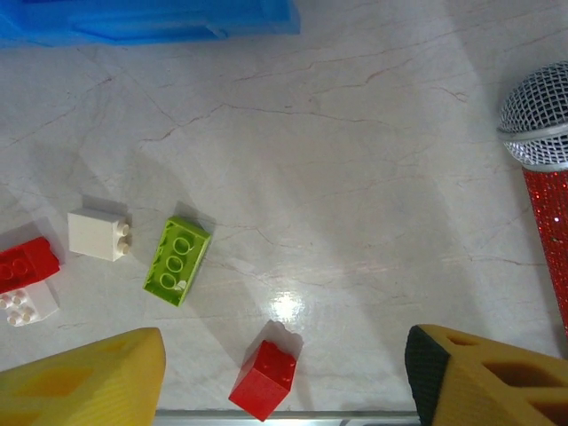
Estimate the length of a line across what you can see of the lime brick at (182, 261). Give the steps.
Actual span ≈ 3.5 cm
Edge pixels: (156, 250), (198, 269)
Span in the image = √((198 - 156)² + (269 - 250)²) = 46 px
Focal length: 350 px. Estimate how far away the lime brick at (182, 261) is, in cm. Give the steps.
Depth = focal length × actual span / span in the image = 350 × 3.5 / 46 = 26.6 cm
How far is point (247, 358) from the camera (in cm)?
28.1
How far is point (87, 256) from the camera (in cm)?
28.3
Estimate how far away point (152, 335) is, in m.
0.085
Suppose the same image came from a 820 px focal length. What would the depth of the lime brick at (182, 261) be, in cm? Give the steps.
Depth = focal length × actual span / span in the image = 820 × 3.5 / 46 = 62.4 cm
